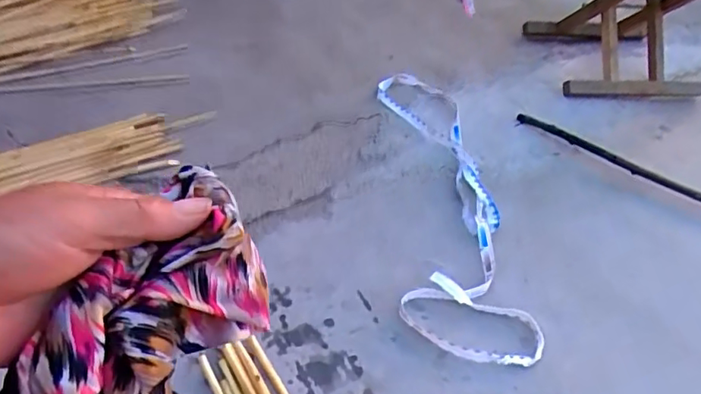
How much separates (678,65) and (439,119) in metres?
0.606

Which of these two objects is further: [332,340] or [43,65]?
[43,65]

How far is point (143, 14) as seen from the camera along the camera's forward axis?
1333mm

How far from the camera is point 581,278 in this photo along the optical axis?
80.4cm

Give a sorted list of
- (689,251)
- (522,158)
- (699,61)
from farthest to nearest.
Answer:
(699,61), (522,158), (689,251)

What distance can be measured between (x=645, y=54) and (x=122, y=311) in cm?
116.8

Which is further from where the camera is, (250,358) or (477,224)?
(477,224)

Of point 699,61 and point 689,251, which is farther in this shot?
point 699,61

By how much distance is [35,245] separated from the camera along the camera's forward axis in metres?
0.214

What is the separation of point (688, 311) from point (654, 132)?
1.280ft

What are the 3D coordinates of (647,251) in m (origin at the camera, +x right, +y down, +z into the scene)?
(0.431, 0.080, 0.826)

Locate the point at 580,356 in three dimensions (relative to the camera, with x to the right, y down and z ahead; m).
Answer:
(0.289, 0.200, 0.715)

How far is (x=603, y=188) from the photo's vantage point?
907mm

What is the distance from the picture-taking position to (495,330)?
72.1 cm

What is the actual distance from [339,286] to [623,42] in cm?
77.1

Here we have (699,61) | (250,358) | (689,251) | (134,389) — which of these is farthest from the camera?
(699,61)

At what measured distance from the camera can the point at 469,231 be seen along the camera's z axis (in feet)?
2.744

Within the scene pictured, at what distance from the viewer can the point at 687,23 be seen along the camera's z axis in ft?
4.024

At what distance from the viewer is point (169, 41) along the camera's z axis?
1.137 meters

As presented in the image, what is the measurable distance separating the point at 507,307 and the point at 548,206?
20.9 centimetres

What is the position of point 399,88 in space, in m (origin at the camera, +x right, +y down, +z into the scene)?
(0.095, -0.211, 1.102)

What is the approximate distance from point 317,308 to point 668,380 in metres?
0.442

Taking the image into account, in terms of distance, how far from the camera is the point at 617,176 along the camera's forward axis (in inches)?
36.29
